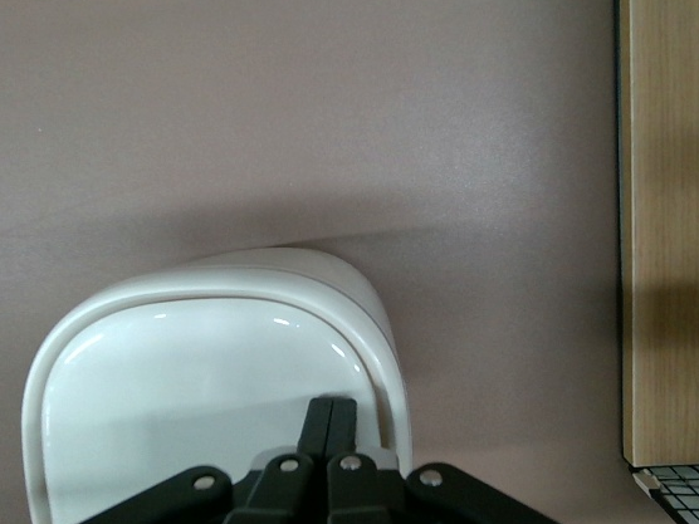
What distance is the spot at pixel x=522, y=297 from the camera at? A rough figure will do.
Looking through the camera, the spot at pixel x=522, y=297 is about 287 mm away.
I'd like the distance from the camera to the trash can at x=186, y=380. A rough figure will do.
The camera sees the trash can at x=186, y=380 at a depth of 161 mm.
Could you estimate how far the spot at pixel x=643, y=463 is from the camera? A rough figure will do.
The distance between the lens and the spot at pixel x=643, y=463 is 277 mm.
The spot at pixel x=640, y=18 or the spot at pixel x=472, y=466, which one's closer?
Of the spot at pixel x=472, y=466 and the spot at pixel x=640, y=18, nearest the camera position is the spot at pixel x=640, y=18.
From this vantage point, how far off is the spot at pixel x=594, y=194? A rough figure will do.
The estimated depth of the spot at pixel x=594, y=194 from the camera is 276 mm.
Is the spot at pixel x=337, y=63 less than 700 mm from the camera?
yes
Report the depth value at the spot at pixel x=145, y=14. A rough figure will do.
From the look of it, the spot at pixel x=145, y=14 is 280 mm from the camera.
